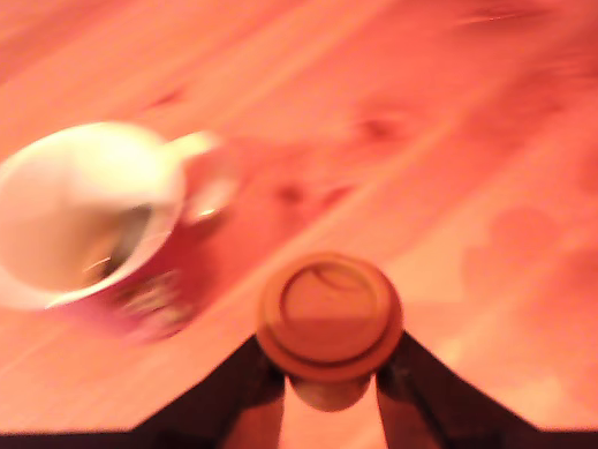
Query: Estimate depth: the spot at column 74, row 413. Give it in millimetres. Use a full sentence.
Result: From where the picture was taken, the spot at column 74, row 413 is about 265 mm away.
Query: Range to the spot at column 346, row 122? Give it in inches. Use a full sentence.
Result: The camera sees the spot at column 346, row 122 at a depth of 13.2 in.
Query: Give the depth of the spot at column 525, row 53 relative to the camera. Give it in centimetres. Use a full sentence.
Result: From where the picture was taken, the spot at column 525, row 53 is about 34.2 cm away.
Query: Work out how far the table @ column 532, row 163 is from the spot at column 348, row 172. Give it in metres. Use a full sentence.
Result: Measured in 3D, the distance from the table @ column 532, row 163 to the spot at column 348, row 172 is 0.107 m.
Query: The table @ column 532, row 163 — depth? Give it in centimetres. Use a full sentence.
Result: The distance from the camera to the table @ column 532, row 163 is 30.1 cm.
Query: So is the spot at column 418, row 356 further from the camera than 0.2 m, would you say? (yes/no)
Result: no
